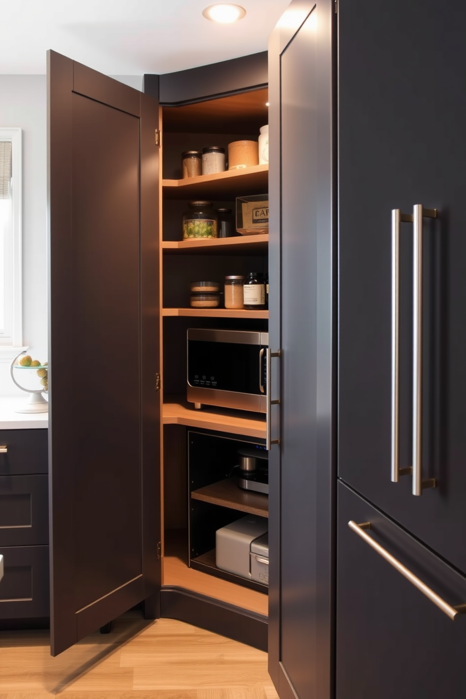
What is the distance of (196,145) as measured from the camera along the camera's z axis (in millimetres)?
2785

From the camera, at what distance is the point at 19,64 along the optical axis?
2454mm

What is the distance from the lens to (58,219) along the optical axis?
74.8 inches

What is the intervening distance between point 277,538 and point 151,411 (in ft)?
2.60

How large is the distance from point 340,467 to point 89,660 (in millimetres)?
1465

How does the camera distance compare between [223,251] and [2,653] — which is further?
[223,251]

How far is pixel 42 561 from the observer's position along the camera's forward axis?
7.27ft

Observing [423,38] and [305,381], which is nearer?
[423,38]

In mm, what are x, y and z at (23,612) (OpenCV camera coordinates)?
(-786, 985, 2208)

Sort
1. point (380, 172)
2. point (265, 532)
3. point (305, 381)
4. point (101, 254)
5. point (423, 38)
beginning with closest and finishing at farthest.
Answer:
point (423, 38) → point (380, 172) → point (305, 381) → point (101, 254) → point (265, 532)

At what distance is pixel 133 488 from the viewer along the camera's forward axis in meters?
2.25

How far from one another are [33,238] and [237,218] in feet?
3.29

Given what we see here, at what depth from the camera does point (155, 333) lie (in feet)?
7.59

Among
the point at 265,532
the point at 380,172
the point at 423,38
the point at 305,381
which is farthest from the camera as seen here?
the point at 265,532

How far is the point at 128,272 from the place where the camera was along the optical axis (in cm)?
218

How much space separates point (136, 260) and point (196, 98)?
68cm

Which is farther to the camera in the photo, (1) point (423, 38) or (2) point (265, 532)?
(2) point (265, 532)

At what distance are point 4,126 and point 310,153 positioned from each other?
1.83m

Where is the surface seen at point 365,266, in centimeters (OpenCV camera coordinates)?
(25, -16, 109)

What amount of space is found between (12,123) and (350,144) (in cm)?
205

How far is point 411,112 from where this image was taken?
0.89 m

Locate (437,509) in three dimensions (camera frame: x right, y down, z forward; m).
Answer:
(0.29, 0.23, 0.84)

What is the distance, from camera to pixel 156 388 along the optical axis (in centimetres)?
233
